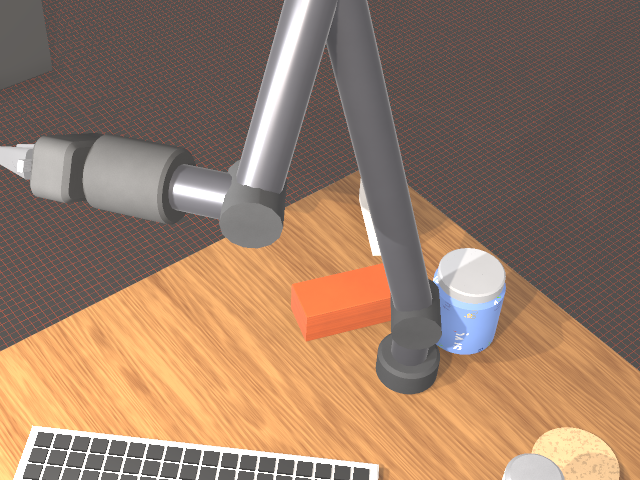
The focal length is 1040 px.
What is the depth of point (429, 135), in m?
2.542
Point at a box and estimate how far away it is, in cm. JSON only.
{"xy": [341, 302], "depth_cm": 116.9}
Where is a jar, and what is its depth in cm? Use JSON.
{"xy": [469, 299], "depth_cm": 111.1}
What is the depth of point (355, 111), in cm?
88.3
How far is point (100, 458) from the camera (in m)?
1.041
